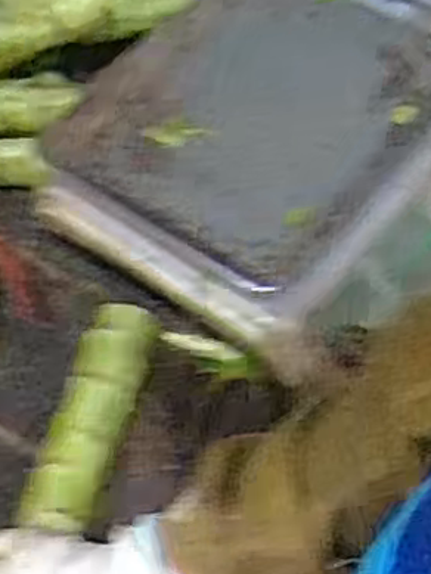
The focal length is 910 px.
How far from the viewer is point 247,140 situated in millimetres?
715

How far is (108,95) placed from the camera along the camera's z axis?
741 millimetres

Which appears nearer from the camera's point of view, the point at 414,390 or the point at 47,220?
the point at 414,390

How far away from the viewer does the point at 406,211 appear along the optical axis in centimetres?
70.7

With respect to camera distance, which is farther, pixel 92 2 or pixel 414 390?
pixel 92 2

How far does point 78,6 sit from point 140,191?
10.06 inches

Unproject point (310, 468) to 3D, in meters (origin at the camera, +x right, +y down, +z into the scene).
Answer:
(0.053, 0.102, 0.506)

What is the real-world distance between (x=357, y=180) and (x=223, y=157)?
102 millimetres

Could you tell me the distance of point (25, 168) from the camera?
32.06 inches

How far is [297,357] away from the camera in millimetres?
669

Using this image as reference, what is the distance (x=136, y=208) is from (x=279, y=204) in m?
0.11

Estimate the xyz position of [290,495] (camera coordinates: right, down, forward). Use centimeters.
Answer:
(4.1, 11.6, 50.3)

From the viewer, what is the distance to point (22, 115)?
85.1 centimetres

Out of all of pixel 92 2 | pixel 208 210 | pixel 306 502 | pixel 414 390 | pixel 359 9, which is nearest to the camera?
pixel 414 390

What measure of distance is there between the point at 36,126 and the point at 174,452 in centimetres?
35.6

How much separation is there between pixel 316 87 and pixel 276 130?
0.171 ft

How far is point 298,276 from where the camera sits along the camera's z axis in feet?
2.15

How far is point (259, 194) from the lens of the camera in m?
0.68

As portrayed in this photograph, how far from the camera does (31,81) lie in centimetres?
87.4

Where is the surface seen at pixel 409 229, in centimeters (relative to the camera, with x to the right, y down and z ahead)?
(14.5, -4.2, 71.0)

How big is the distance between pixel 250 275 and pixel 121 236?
4.34 inches

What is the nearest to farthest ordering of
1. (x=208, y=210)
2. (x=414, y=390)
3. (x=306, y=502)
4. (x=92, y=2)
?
(x=414, y=390) < (x=306, y=502) < (x=208, y=210) < (x=92, y=2)

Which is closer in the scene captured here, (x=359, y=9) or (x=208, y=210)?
(x=208, y=210)
